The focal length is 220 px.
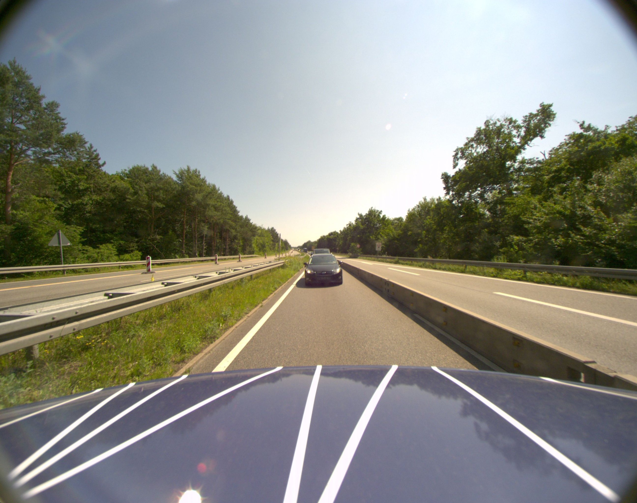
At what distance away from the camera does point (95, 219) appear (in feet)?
88.4

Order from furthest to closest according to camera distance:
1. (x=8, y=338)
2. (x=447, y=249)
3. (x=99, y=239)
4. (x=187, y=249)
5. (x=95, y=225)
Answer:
(x=187, y=249)
(x=447, y=249)
(x=99, y=239)
(x=95, y=225)
(x=8, y=338)

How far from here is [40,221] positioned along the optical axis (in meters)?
16.6

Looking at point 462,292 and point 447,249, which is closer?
point 462,292

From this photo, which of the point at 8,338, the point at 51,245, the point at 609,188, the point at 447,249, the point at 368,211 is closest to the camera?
the point at 8,338

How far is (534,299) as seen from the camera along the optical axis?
7.12 metres

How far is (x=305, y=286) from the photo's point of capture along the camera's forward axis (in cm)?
1063

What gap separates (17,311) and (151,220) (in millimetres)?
32757

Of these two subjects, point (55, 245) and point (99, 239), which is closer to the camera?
point (55, 245)

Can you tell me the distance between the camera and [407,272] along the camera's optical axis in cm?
1655

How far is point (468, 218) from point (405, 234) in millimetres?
21581

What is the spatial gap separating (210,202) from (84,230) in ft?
49.1

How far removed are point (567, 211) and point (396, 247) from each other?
40.9 m

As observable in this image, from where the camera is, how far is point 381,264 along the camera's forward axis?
25.4 metres

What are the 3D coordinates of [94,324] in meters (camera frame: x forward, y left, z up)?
(2.86, 2.88, -0.89)

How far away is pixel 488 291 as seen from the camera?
8.64 metres

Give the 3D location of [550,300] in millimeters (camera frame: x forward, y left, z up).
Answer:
(6940, -7165, -1455)

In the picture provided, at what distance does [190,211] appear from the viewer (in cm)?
4005

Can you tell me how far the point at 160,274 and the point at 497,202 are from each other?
125 feet

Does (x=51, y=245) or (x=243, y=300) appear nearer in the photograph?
(x=243, y=300)

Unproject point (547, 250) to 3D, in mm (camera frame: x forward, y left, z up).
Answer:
(12198, -12445, 209)

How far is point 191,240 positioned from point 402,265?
3889 cm

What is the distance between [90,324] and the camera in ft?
9.16
